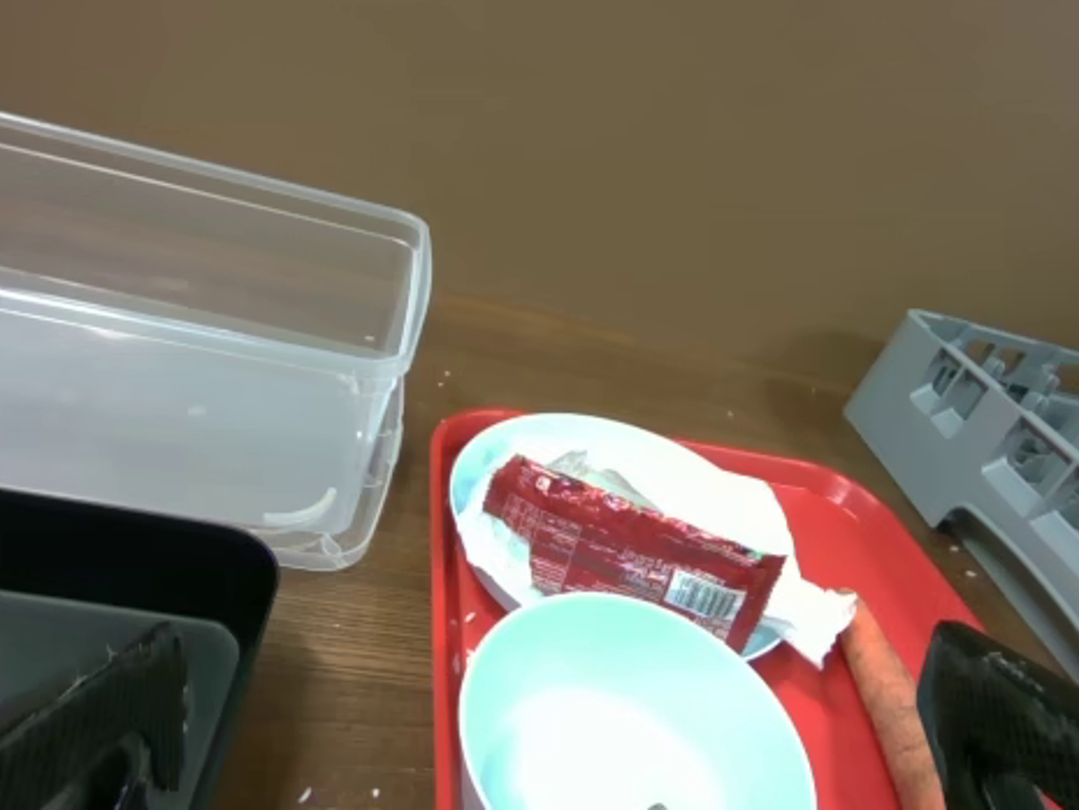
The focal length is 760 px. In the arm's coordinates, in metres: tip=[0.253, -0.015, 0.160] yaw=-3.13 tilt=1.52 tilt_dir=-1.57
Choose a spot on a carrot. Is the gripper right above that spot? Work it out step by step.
Carrot: at (887, 685)
Going straight down, the gripper lands: below the image
Error right in the image ≈ 0.197 m
Error up in the image ≈ 0.162 m
Image right, in the arm's axes = (cos(yaw), sin(yaw)) = (cos(-3.13), sin(-3.13)) = (-1.000, -0.012)
Image up, in the arm's axes = (-sin(yaw), cos(yaw)) = (0.012, -1.000)
Move = error right × image right + error up × image up = 0.197 × (-1.000, -0.012) + 0.162 × (0.012, -1.000) = (-0.195, -0.164) m
Target = tip + move = (0.253, -0.015) + (-0.195, -0.164) = (0.058, -0.179) m
Distance to move = √((-0.195)² + (-0.164)²) = 0.255 m
Lined up (within 0.02 m)? 0.255 ≥ 0.02, so no
